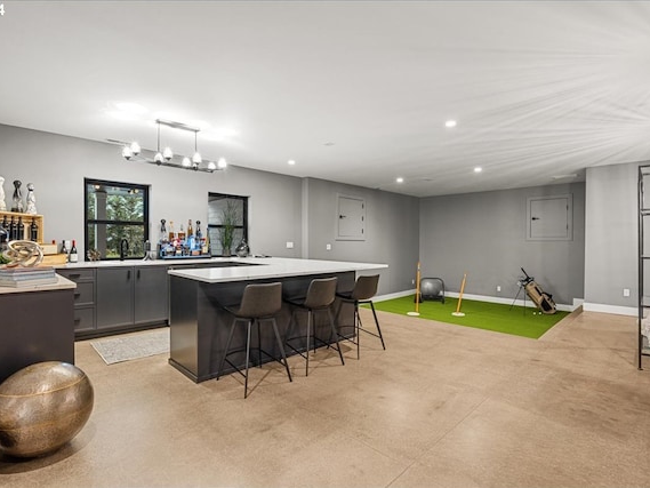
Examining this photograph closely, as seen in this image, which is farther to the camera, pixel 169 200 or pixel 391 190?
pixel 391 190

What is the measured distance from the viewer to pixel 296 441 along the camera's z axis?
7.31 ft

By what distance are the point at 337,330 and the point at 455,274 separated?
579 cm

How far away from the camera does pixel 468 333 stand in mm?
5159

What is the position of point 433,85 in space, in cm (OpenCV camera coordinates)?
(92, -134, 304)

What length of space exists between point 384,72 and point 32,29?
2.41 metres

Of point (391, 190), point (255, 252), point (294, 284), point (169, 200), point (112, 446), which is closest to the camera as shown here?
point (112, 446)

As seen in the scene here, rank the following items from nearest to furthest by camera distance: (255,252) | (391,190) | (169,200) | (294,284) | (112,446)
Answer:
1. (112,446)
2. (294,284)
3. (169,200)
4. (255,252)
5. (391,190)

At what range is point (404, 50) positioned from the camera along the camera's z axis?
251cm

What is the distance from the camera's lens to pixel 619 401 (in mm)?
2885

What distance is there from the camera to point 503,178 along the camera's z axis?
7.13 meters

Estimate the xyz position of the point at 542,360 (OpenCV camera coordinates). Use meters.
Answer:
(2.34, 1.26, 3.90)

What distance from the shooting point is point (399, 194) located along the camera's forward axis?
9.33 m

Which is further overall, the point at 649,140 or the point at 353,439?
the point at 649,140

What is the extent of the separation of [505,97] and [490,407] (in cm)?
266

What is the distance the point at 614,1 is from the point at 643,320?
3.39 metres

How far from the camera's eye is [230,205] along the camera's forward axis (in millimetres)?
6351

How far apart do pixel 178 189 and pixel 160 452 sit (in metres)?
4.27

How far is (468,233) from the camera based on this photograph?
903cm

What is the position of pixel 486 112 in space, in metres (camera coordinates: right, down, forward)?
(1.62, -1.33, 3.64)

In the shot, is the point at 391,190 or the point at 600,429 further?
the point at 391,190

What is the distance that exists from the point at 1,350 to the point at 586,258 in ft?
24.8

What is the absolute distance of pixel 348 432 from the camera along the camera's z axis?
235cm
